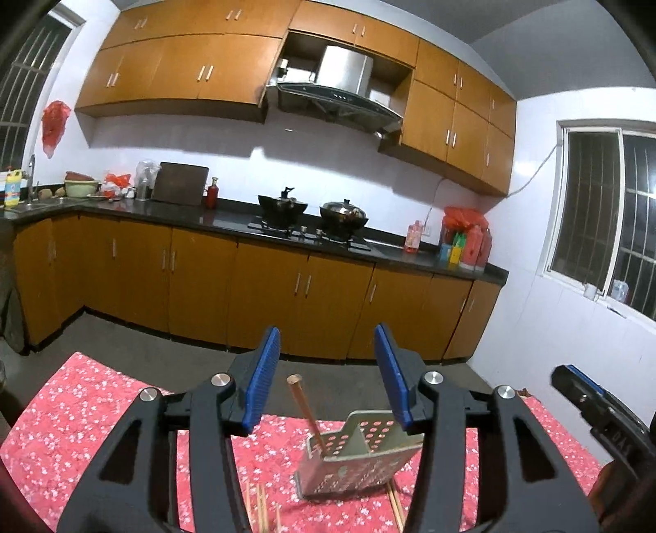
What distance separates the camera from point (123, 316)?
120.8cm

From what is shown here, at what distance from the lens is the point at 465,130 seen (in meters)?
1.483

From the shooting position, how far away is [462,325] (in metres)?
1.686

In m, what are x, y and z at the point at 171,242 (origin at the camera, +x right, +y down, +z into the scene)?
(-0.828, -0.128, 1.160)

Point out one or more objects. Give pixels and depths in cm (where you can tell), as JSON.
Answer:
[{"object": "perforated metal utensil holder", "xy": [357, 459], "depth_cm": 20.2}, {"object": "red flowered tablecloth", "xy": [103, 410]}]

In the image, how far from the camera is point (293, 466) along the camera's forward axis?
28.8 centimetres

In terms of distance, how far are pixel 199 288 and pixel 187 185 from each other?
820 millimetres

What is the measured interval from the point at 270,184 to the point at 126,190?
115.2cm

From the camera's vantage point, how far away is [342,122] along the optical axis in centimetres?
162.8

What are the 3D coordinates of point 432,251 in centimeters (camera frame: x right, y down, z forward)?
(91.9, -12.6, 208.6)

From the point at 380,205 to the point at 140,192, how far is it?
1850 millimetres

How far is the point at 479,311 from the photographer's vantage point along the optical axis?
168.9cm

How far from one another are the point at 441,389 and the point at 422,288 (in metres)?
1.552

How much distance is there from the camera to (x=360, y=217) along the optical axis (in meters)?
1.539

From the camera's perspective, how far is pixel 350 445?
0.269m

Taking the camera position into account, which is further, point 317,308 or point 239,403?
point 317,308

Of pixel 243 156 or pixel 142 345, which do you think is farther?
pixel 243 156

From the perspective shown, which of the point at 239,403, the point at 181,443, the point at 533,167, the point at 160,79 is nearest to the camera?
the point at 239,403
